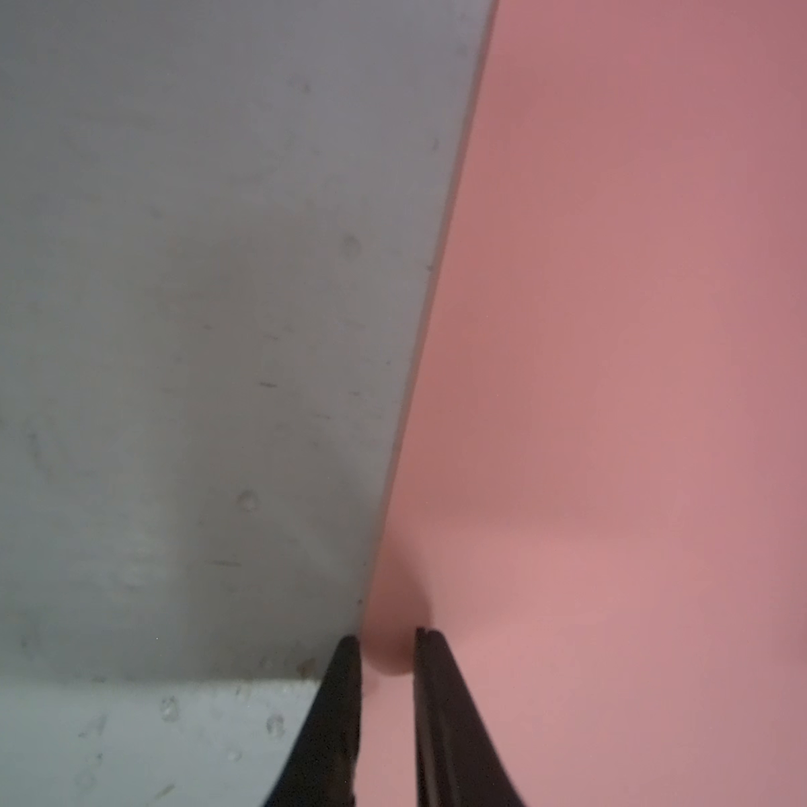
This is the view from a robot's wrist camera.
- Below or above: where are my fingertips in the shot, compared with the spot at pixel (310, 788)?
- above
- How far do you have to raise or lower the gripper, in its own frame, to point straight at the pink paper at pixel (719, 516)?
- up 2.1 centimeters
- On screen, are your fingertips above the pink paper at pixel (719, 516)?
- no
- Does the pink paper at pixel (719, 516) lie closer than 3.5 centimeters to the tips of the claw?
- no
